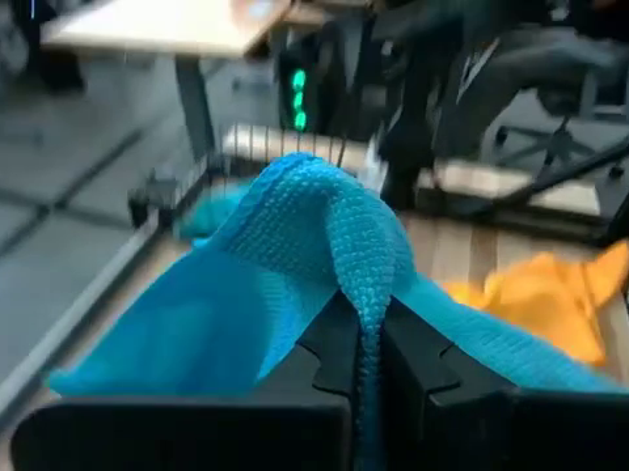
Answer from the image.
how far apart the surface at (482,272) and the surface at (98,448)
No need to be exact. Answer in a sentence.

They're about 2 feet apart.

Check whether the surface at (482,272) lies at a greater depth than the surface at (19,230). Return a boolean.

false

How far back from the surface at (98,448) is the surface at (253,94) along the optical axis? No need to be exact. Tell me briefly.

Around 10 feet deeper.

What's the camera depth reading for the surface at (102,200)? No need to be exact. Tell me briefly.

Roughly 7 feet.

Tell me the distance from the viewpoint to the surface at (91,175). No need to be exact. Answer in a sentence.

I'd say 8 feet.

